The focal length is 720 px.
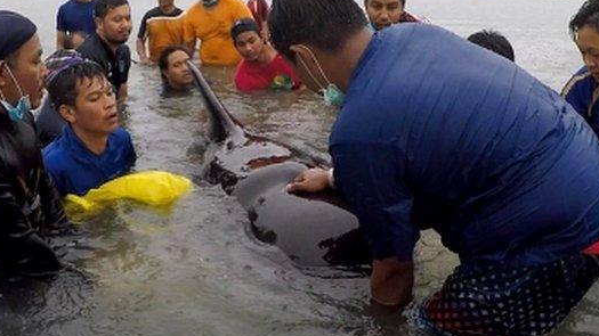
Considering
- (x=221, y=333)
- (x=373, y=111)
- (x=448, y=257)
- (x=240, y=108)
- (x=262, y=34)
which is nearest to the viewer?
(x=373, y=111)

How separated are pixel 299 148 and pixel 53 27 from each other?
744 inches

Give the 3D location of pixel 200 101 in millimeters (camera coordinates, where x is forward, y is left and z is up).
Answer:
(9518, 1312, 881)

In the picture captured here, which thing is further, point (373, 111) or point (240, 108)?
point (240, 108)

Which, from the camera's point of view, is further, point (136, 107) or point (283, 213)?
point (136, 107)

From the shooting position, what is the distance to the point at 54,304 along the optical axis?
396cm

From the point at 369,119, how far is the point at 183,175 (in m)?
3.79

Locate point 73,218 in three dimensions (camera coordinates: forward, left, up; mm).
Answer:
(4989, 1546, -340)

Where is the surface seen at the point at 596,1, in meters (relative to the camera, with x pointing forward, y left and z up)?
(4.38, -1.86, 1.04)

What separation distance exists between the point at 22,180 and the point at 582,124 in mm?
2695

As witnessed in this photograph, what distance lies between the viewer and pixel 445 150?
2.66 metres

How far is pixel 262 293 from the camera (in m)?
4.10

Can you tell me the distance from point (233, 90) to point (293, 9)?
7199 millimetres

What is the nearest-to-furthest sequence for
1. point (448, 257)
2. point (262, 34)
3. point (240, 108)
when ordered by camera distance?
point (448, 257) < point (240, 108) < point (262, 34)

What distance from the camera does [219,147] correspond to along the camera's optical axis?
5.78 m

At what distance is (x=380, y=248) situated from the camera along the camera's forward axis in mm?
3002

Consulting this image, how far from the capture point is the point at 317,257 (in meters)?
4.17

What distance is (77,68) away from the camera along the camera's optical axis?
4.73m

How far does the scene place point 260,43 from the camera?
30.1ft

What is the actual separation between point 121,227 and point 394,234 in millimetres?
2709

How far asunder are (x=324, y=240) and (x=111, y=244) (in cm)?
152

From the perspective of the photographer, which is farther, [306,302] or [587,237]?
[306,302]

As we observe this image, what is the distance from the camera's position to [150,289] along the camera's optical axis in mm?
4228
